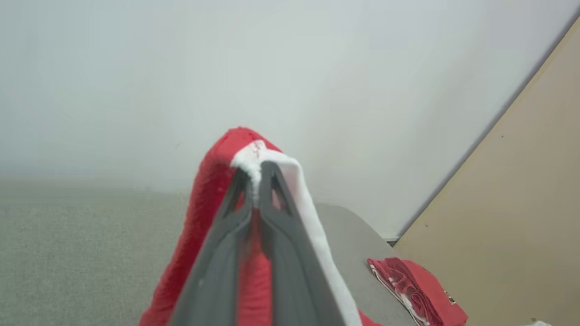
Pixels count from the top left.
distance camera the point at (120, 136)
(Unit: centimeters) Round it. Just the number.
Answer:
51
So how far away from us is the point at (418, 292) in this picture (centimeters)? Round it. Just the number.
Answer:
59
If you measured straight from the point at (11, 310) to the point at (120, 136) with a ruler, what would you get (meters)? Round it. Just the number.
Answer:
0.34
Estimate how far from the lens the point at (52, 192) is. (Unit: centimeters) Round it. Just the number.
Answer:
48
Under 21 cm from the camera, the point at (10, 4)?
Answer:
nope
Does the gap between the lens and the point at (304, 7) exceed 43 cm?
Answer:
yep
